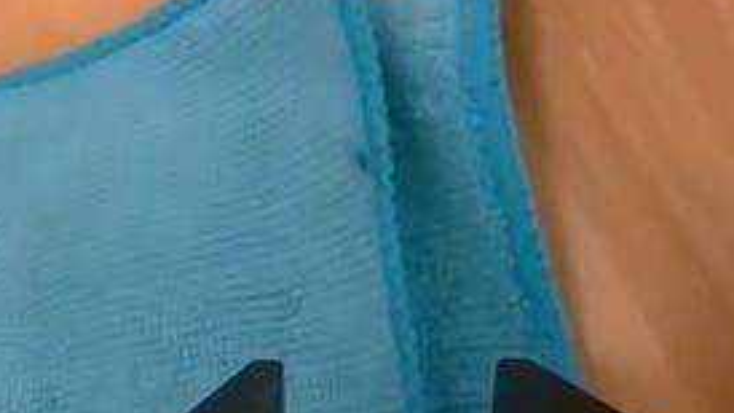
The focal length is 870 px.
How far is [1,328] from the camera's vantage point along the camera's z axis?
173 millimetres

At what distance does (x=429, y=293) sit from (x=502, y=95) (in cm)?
3.1

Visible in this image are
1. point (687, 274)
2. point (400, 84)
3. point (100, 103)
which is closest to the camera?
point (687, 274)

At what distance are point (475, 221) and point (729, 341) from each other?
0.038 m

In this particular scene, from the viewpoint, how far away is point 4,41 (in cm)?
18.7

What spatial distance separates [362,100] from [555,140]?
30mm

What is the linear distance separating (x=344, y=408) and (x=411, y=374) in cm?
1.5

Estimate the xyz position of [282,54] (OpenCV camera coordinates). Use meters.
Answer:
(-0.015, -0.026, 0.149)

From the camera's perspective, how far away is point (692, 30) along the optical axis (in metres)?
0.123

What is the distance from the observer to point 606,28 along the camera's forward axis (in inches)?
5.05

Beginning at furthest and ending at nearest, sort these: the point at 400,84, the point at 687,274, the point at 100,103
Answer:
the point at 100,103, the point at 400,84, the point at 687,274

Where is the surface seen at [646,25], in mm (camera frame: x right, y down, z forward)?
(40, -26, 126)

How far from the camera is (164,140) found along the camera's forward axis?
0.532 feet

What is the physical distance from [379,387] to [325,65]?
5.3cm

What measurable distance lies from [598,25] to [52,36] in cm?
11.3

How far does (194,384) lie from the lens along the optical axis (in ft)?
0.494

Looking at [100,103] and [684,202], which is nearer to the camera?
[684,202]

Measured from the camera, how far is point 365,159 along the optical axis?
0.138m

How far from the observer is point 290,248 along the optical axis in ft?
0.480

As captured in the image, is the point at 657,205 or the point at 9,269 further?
the point at 9,269

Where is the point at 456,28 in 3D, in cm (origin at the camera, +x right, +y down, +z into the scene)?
(1.4, -2.7, 13.5)

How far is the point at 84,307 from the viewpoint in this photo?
0.541 feet
